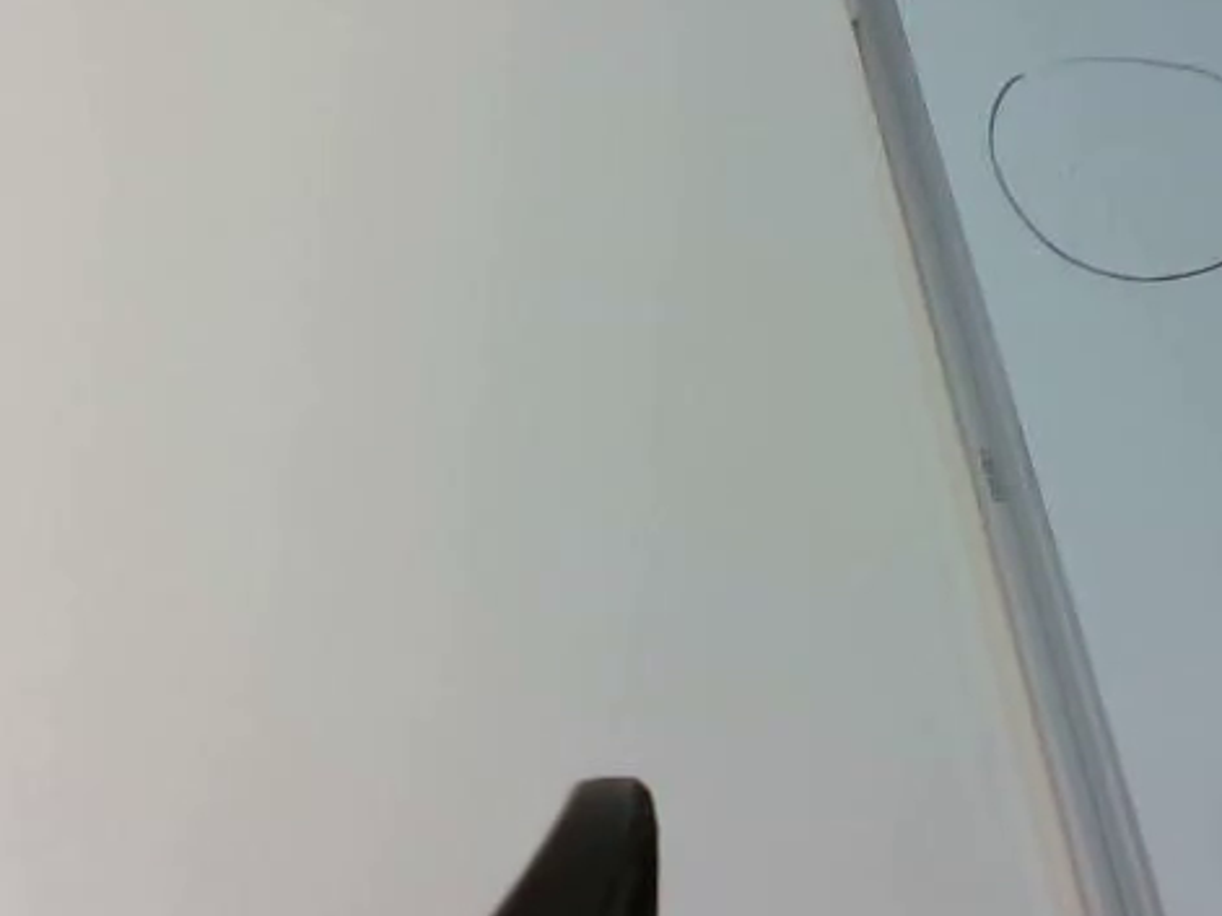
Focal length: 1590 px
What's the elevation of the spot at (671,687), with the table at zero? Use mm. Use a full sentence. Relative to the table, the height of the spot at (671,687) is 0mm.
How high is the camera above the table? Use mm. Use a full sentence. The camera is 380mm above the table.
